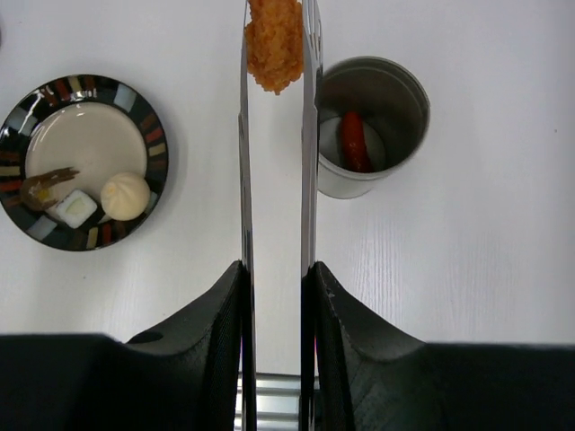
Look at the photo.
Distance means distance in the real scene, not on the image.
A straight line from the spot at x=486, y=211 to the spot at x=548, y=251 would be 9.0 centimetres long.
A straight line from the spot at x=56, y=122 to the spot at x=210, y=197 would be 22.5 centimetres long.
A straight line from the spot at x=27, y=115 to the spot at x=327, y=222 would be 40.5 centimetres long.
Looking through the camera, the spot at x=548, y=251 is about 43.2 centimetres away.
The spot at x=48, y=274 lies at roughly 45.1 centimetres from the camera.
